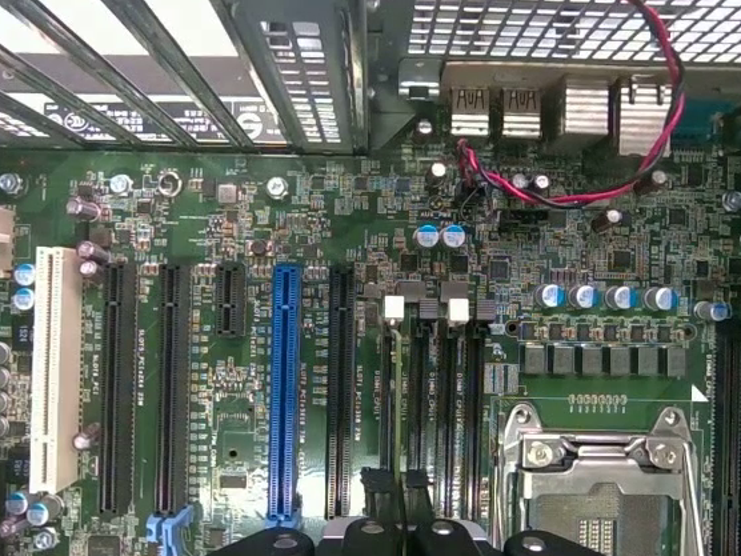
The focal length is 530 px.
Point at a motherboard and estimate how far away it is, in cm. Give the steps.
Position in the image: (257, 328)
Edge pixels: (9, 378), (714, 364)
Span in the image = sqrt((714 - 9)**2 + (378 - 364)**2) = 705 px
Physical span ~ 26.3 cm
Distance from the camera = focal length * physical span / span in the image = 530 * 26.3 / 705 = 19.8 cm
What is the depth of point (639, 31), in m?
0.141
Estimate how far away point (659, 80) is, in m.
0.166
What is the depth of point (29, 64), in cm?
12.7
